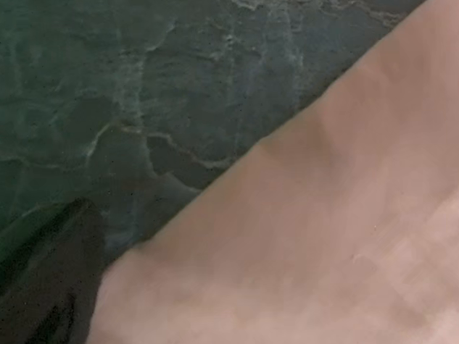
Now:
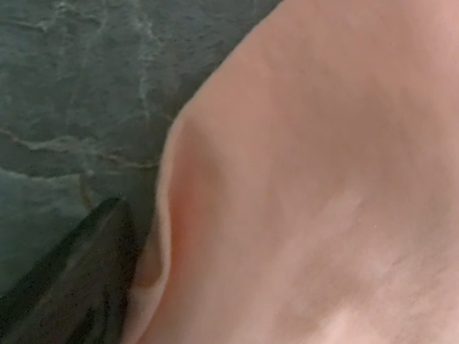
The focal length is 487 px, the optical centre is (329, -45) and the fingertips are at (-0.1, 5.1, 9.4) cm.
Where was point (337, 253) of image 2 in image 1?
[444, 256]
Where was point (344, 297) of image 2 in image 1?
[450, 297]
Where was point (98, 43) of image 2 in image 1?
[260, 73]
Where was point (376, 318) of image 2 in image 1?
out of view
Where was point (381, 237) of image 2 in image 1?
out of view
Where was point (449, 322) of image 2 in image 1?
out of view
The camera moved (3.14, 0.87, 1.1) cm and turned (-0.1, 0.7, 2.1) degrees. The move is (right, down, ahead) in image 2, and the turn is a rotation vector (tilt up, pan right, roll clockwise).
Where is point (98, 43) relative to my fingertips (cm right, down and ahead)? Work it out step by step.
Match in image 1: (260, 73)
Lens distortion: small
Corrected for the turn = (260, 73) rotated by (0.1, -0.7, -2.1) degrees = (258, 75)
Disparity in x = 258 − 98 = 160 px
Pixels from centre = 258 − 329 = -71 px
Depth = (focal length × move right − pixels from centre × move ahead) / disparity = (487 × 3.14 − (-71) × 1.1) / 160 = (1529.18 − (-78.1)) / 160 = 1607.28 / 160 = 10.0 cm
Right of the camera = (x − centre x) × depth / focal length = (98 − 329) × 10.0 / 487 = -4.7 cm
Down from the camera = (y − centre y) × depth / focal length = (43 − (-45)) × 10.0 / 487 = 1.8 cm
Offset = (right, down, depth) − fingertips = (-4.7, 1.8, 10.0) − (-0.1, 5.1, 9.4) = (-4.6, -3.3, 0.6) cm
If I closed now, would that point be between the fingertips? no
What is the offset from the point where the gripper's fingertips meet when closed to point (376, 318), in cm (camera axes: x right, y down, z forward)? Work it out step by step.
Match in image 1: out of view, so can't triangulate
Depth ≈ 10.2 cm
Right of the camera ≈ 1.0 cm
Down from the camera ≈ 7.1 cm
Offset = (right, down, depth) − fingertips = (1.0, 7.1, 10.2) − (-0.1, 5.1, 9.4) = (1.1, 2.0, 0.8) cm
If I closed now, would that point be between the fingertips? no
